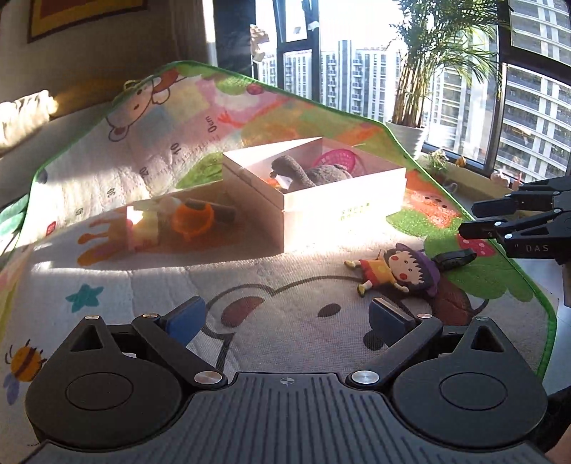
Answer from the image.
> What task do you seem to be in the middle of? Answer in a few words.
Tidying items into a box
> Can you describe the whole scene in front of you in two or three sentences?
A colourful patterned mat is spread out in front of my black gripper, with a pale open box and a few bright items on it. The box has a soft grey item and something pink inside. Behind it are a potted plant and large windows looking out on tall buildings.
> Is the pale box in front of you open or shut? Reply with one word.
Open
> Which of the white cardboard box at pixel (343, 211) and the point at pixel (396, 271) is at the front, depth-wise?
That would be the point at pixel (396, 271).
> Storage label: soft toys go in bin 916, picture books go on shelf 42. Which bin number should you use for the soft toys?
The soft toys go in bin 916.
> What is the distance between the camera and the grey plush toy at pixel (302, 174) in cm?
That's 26.8 centimeters.
